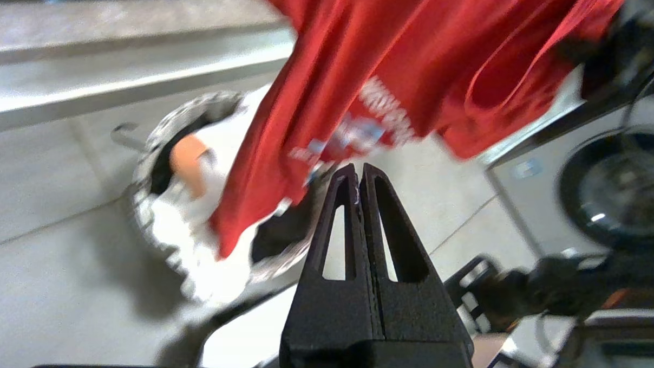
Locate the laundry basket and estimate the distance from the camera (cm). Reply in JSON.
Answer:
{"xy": [158, 148], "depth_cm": 63.0}

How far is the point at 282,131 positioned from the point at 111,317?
59.8cm

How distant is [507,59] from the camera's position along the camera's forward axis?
1.209 ft

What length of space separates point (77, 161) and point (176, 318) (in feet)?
1.385

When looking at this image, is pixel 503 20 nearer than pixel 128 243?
Yes

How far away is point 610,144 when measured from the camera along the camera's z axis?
1.254 meters

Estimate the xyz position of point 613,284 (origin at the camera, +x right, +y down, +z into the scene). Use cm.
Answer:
(41.1, 14.4, 49.3)

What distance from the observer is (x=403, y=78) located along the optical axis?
39.4 cm

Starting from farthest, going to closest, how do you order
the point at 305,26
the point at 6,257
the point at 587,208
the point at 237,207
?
the point at 587,208 > the point at 6,257 > the point at 237,207 > the point at 305,26

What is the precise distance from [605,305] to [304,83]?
0.526 meters

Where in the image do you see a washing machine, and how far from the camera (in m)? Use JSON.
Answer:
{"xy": [619, 192], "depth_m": 1.357}

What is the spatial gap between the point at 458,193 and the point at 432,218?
21.3 centimetres

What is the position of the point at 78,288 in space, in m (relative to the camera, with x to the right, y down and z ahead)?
(-0.511, 0.215, 0.713)

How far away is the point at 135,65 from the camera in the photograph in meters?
0.820

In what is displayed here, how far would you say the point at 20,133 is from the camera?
2.471 feet

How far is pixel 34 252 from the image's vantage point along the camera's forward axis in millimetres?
697

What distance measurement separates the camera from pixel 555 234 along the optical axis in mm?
1496

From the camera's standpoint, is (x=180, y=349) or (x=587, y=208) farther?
(x=587, y=208)

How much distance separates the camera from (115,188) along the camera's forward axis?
0.816m
